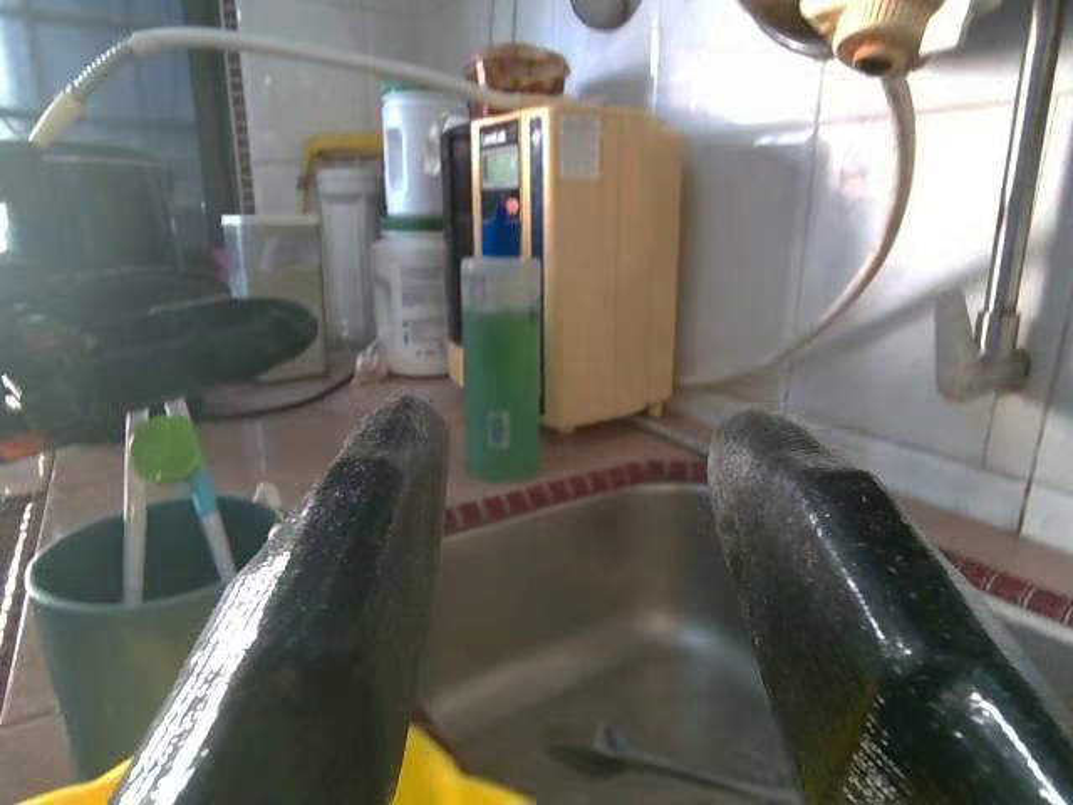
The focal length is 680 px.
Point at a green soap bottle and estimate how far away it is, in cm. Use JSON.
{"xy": [500, 280], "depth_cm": 49.5}
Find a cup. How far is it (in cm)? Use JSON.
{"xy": [113, 654], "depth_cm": 20.1}
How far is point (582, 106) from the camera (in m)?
0.538
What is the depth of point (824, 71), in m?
0.524
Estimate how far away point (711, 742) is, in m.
0.482
